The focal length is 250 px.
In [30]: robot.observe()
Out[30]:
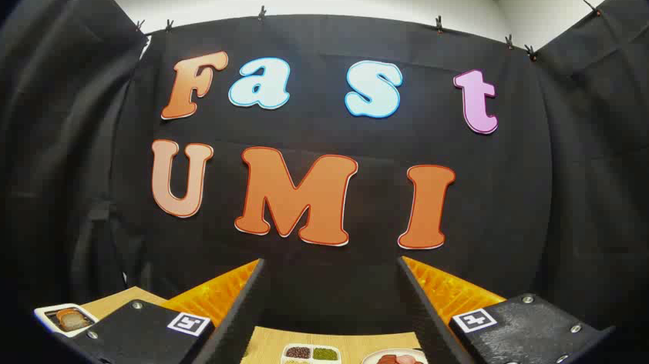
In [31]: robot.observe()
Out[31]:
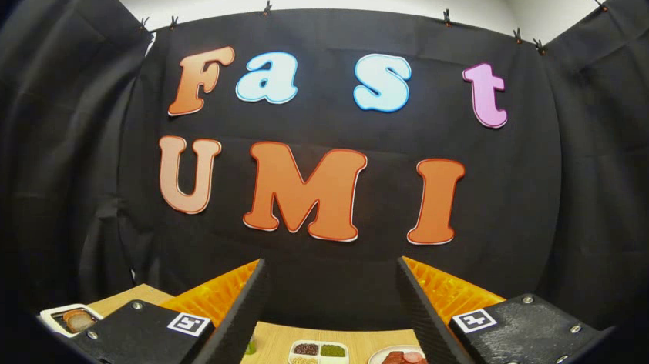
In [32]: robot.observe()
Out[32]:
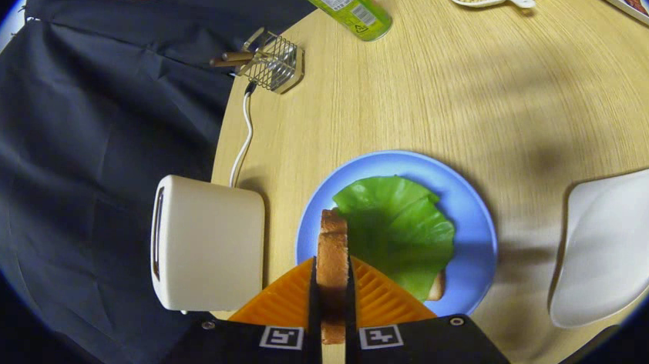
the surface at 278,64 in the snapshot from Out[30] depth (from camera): 32.1 inches
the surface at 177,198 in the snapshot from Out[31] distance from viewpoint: 33.5 inches
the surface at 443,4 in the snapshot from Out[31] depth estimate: 36.6 inches
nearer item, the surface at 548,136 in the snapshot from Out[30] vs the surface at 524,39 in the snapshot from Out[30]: the surface at 548,136 in the snapshot from Out[30]
